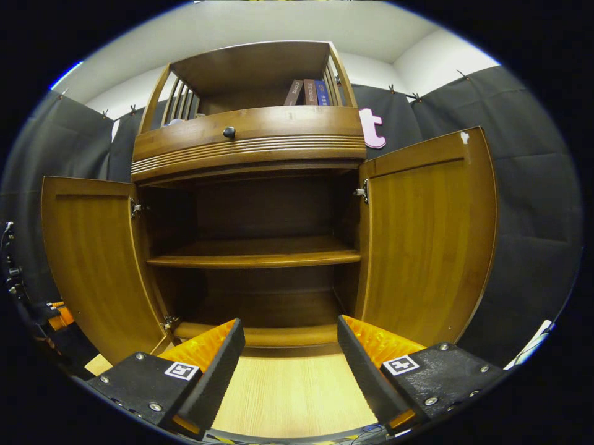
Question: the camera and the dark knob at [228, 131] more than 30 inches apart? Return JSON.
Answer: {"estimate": false}

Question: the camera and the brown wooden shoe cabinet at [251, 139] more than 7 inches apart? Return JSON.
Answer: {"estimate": true}

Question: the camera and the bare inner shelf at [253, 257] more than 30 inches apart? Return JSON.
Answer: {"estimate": false}

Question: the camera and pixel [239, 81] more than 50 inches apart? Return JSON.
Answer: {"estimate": false}

